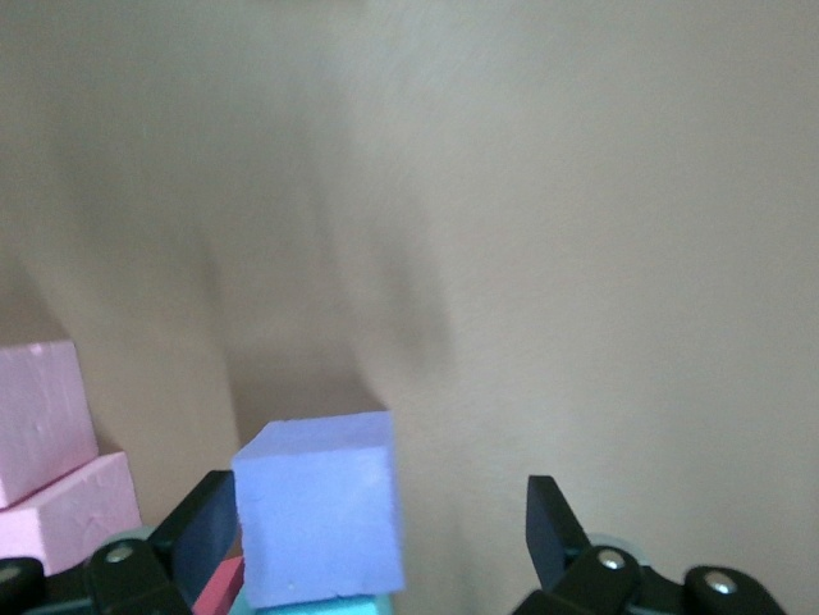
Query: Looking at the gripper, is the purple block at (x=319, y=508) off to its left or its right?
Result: Left, no doubt.
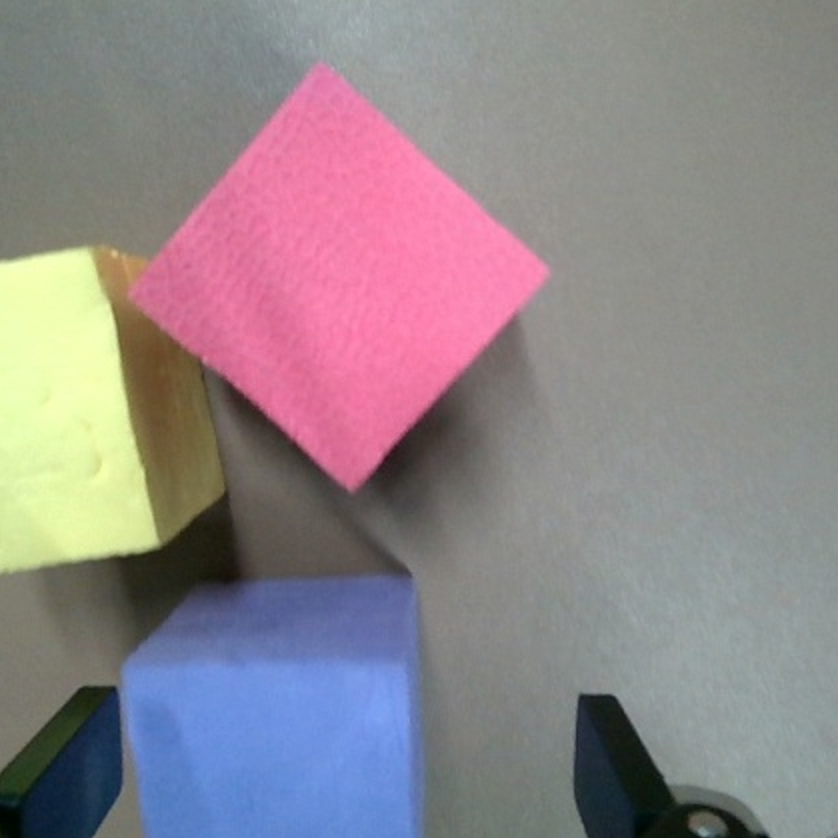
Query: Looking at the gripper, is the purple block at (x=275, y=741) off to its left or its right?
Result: Left, no doubt.
